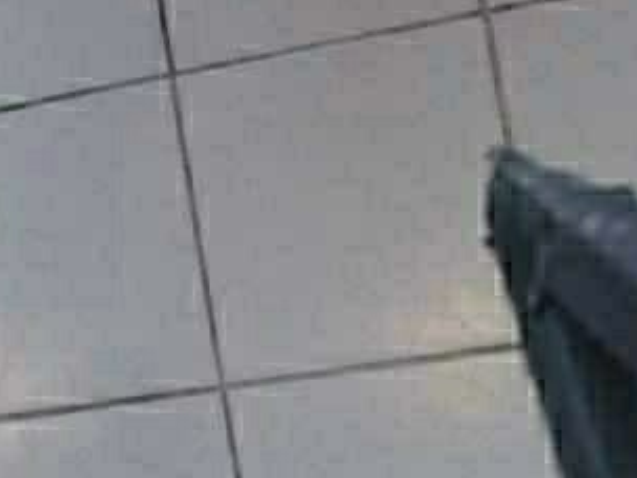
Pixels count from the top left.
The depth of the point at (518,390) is 45.1 inches.
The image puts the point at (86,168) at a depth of 46.7 inches.
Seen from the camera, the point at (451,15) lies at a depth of 44.3 inches.
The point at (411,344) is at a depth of 45.3 inches.
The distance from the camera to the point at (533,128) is 44.2 inches.
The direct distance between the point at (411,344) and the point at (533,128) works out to 8.1 inches.
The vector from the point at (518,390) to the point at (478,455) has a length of 2.5 inches.
